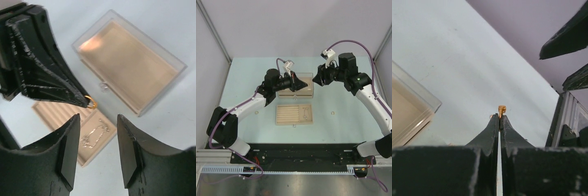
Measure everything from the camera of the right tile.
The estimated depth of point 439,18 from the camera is 509 mm.
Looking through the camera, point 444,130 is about 360 mm away.
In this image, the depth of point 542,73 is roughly 742 mm.
